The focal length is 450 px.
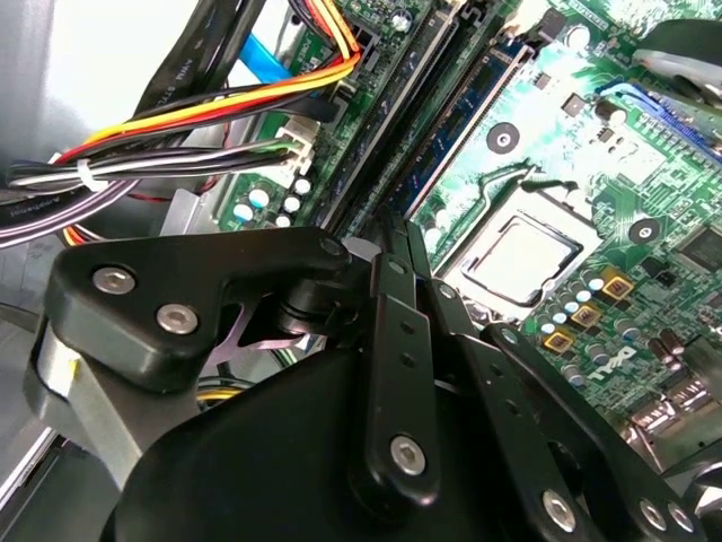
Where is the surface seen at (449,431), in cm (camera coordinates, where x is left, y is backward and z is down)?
(-1.6, -8.0, 2.9)

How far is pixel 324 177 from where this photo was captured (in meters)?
0.172

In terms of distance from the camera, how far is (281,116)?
0.160 meters

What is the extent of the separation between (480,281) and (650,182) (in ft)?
0.250

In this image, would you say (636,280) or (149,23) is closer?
(149,23)

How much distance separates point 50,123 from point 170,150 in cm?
10.7

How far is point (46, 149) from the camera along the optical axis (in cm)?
19.4

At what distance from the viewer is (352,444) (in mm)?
67

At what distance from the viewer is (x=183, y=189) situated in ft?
0.624

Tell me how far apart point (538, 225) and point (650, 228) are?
48 millimetres

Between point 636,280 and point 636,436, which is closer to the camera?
point 636,280

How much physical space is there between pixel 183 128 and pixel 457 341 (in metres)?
0.088

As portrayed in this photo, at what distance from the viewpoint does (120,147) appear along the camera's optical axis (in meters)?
0.121

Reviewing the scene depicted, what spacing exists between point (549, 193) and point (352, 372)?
5.05 inches

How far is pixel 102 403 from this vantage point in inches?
2.67

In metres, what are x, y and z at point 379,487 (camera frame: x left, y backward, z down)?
(-0.003, -0.059, 0.029)

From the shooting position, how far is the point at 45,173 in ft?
0.390

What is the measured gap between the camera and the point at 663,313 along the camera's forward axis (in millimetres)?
207

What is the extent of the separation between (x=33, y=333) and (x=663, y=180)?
23.5 cm

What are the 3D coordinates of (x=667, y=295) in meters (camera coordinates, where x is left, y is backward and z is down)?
(-0.140, -0.201, 0.012)

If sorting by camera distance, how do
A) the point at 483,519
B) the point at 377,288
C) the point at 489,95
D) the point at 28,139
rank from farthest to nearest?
the point at 28,139, the point at 489,95, the point at 377,288, the point at 483,519

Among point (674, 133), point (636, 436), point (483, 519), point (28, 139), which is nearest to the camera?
point (483, 519)

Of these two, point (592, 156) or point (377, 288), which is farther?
point (592, 156)
